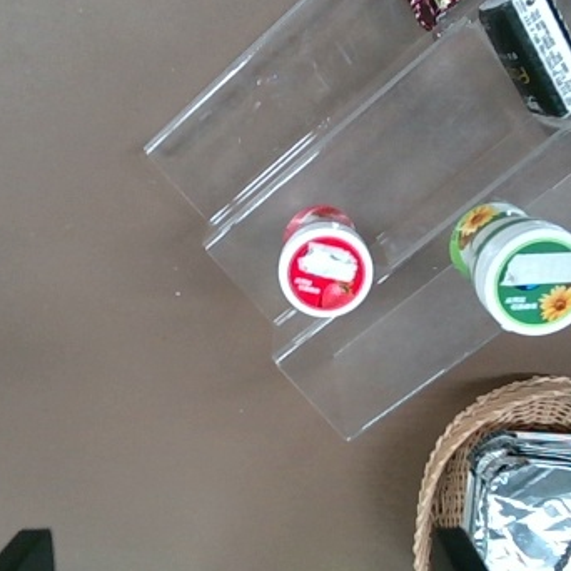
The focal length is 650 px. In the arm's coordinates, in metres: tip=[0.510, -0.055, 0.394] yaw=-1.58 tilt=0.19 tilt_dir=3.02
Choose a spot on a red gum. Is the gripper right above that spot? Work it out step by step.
Red gum: pixel (324, 264)
Spot straight below the gripper: (278, 280)
Error right in the picture ≈ 0.027 m
Error up in the picture ≈ 0.009 m
Picture right, in the arm's axes = (cos(yaw), sin(yaw)) = (cos(-1.58), sin(-1.58)) = (-0.009, -1.000)
Picture up, in the arm's axes = (-sin(yaw), cos(yaw)) = (1.000, -0.009)
Move = error right × picture right + error up × picture up = 0.027 × (-0.009, -1.000) + 0.009 × (1.000, -0.009) = (0.009, -0.027) m
Target = tip + move = (0.510, -0.055) + (0.009, -0.027) = (0.519, -0.082) m
Distance to move = √(0.009² + (-0.027)²) = 0.028 m
Lined up (within 0.02 m)? 0.028 ≥ 0.02, so no
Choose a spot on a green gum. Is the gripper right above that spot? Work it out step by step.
Green gum: pixel (533, 274)
Spot straight below the gripper: (278, 280)
Error right in the picture ≈ 0.124 m
Error up in the picture ≈ 0.019 m
Picture right, in the arm's axes = (cos(yaw), sin(yaw)) = (cos(-1.58), sin(-1.58)) = (-0.009, -1.000)
Picture up, in the arm's axes = (-sin(yaw), cos(yaw)) = (1.000, -0.009)
Move = error right × picture right + error up × picture up = 0.124 × (-0.009, -1.000) + 0.019 × (1.000, -0.009) = (0.018, -0.124) m
Target = tip + move = (0.510, -0.055) + (0.018, -0.124) = (0.528, -0.179) m
Distance to move = √(0.018² + (-0.124)²) = 0.125 m
Lined up (within 0.02 m)? 0.125 ≥ 0.02, so no
